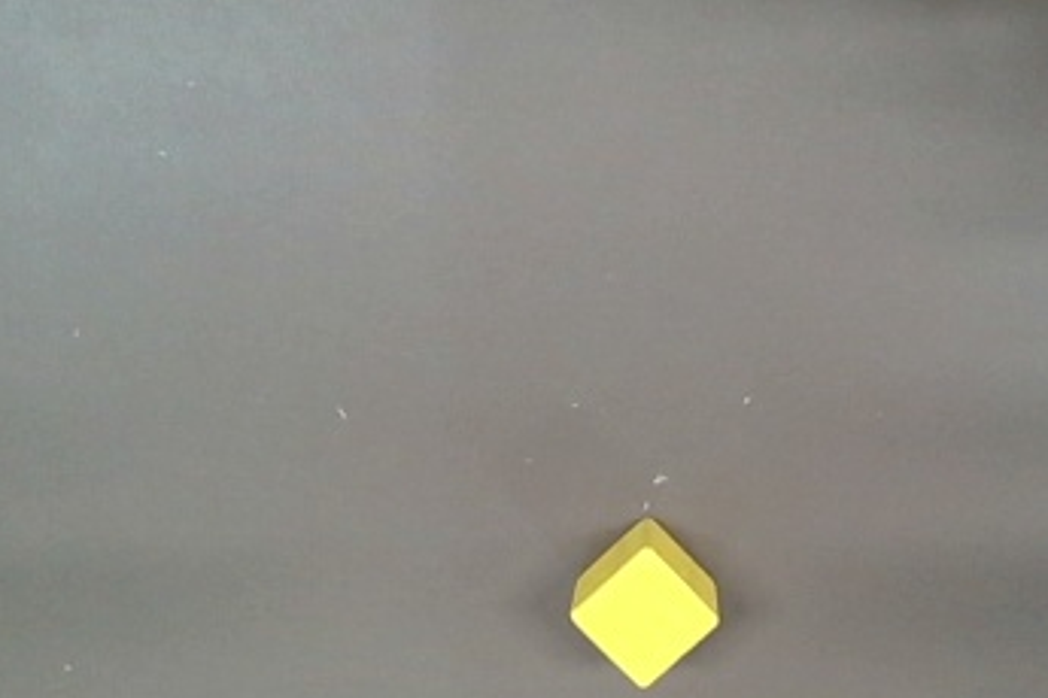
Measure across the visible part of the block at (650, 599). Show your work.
Actual size ≈ 6.0 cm
Endpoints: (599, 650), (692, 558)
Apparent size = √((692 − 599)² + (650 − 558)²) = 131 px
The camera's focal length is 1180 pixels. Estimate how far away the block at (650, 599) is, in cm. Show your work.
Depth = focal length × actual size ÷ apparent size = 1180 × 6.0 ÷ 131 = 54.0 cm
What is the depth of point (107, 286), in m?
0.554
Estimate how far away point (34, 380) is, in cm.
56.3
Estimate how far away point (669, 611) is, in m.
0.523
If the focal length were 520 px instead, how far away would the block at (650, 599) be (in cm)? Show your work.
Depth = focal length × actual size ÷ apparent size = 520 × 6.0 ÷ 131 = 23.8 cm
